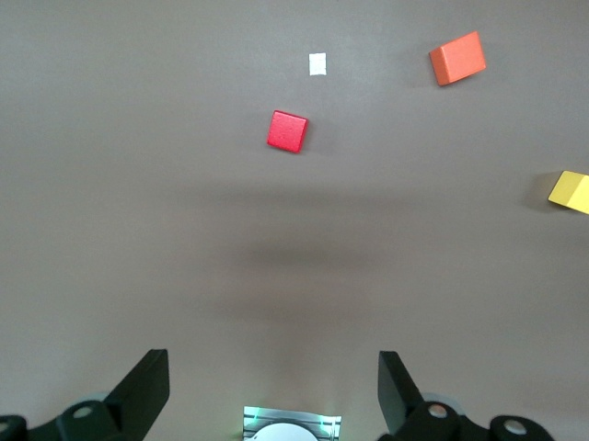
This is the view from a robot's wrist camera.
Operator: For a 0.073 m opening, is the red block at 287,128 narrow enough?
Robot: Yes.
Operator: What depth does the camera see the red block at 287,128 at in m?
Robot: 0.52
